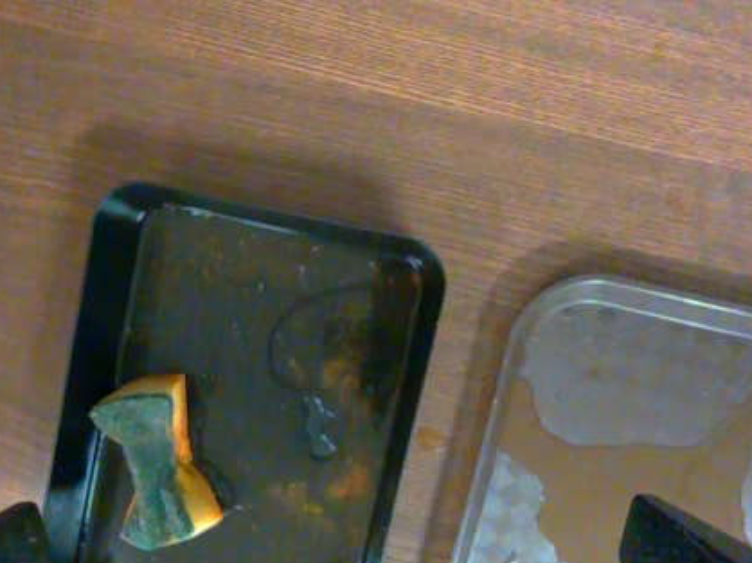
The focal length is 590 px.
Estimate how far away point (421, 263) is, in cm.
32.2
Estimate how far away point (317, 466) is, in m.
0.34
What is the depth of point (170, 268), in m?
0.35
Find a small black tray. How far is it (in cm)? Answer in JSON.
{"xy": [267, 214], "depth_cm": 32.3}
